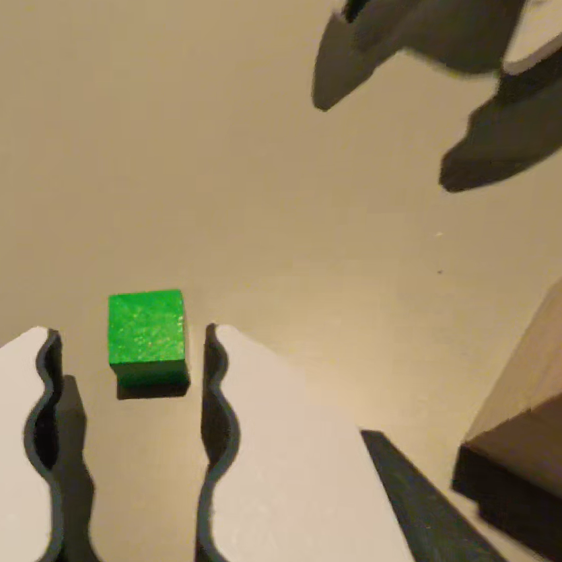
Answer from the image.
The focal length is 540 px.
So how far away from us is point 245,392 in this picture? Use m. 0.103 meters
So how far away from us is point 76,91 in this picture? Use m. 0.200 meters
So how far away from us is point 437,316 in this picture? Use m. 0.165 meters
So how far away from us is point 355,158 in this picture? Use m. 0.189 meters
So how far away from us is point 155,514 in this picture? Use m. 0.133 meters
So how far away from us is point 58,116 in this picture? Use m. 0.195 meters
